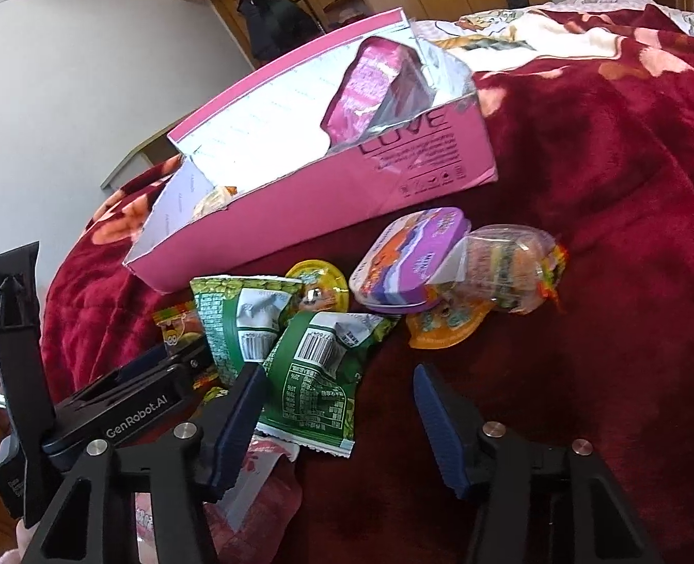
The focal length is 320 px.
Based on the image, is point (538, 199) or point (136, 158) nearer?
point (538, 199)

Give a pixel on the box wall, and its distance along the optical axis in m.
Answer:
[289, 218], 0.177 m

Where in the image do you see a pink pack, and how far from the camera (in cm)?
(258,518), 8.5 cm

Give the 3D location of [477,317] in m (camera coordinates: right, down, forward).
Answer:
(0.048, 0.013, 0.109)

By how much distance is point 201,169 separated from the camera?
0.326 meters

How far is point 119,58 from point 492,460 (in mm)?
2541

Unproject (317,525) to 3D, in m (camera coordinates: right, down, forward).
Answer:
(-0.011, 0.090, 0.093)

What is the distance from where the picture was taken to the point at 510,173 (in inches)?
6.03

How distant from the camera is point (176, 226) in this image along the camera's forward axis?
28.2 centimetres

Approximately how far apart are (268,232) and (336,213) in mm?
43

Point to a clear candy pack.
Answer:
(511, 270)

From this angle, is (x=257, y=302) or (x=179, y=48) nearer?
(x=257, y=302)

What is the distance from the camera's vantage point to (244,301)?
0.485 feet

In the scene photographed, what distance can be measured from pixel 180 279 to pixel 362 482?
20.1 cm

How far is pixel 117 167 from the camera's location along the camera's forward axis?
117.8 cm

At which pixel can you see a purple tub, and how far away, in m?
(408,260), 0.132 m

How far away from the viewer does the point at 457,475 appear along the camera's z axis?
0.063 meters

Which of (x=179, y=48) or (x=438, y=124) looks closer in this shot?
(x=438, y=124)

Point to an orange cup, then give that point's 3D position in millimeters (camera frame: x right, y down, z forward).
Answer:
(444, 324), at (38, 16, 118)

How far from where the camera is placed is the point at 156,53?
1.617 m

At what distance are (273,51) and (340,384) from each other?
3496 millimetres

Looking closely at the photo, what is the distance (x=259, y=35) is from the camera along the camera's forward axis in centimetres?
241.7

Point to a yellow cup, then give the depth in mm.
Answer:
(318, 283), 164 mm
